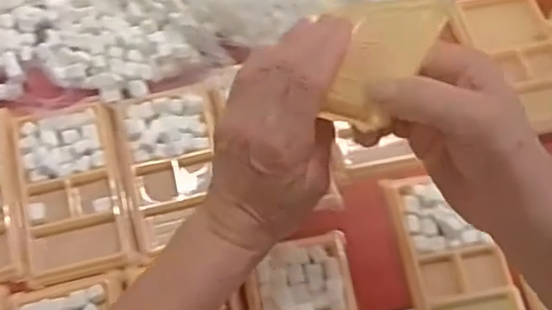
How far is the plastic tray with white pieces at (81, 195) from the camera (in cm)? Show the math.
Edges: (52, 112), (83, 276)
Actual span ≈ 13.0 cm
Span in pixels = √((83 − 52)² + (276 − 112)²) = 167 px
Focal length ≈ 640 px
Distance = focal length × actual span ÷ span in pixels = 640 × 13.0 ÷ 167 = 49.8 cm
